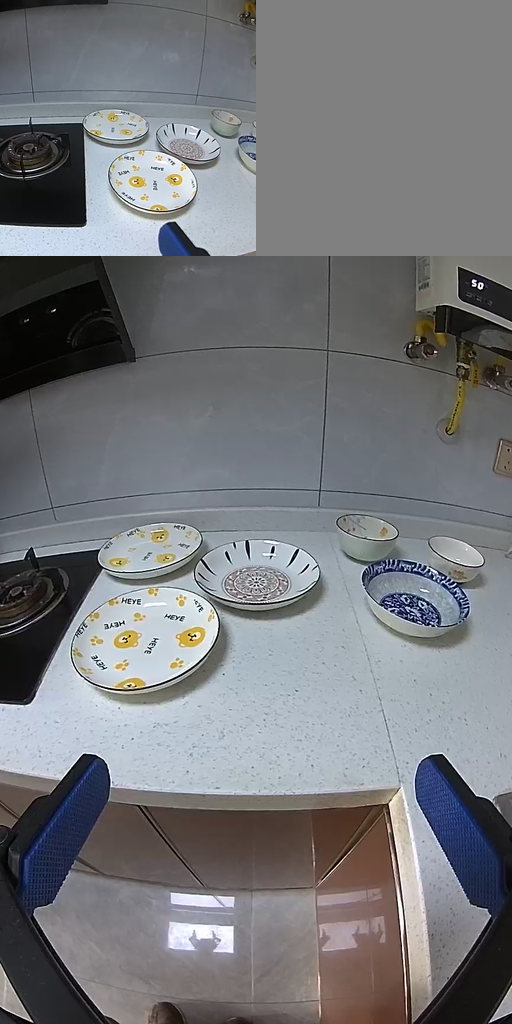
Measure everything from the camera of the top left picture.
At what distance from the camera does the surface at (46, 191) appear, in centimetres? about 41.2 centimetres
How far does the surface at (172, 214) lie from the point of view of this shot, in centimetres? about 40.8 centimetres
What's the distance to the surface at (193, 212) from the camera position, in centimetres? about 41.8 centimetres
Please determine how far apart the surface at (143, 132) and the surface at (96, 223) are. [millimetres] about 321 millimetres
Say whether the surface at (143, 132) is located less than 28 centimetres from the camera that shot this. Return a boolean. false
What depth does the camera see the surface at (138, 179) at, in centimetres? about 47.5 centimetres
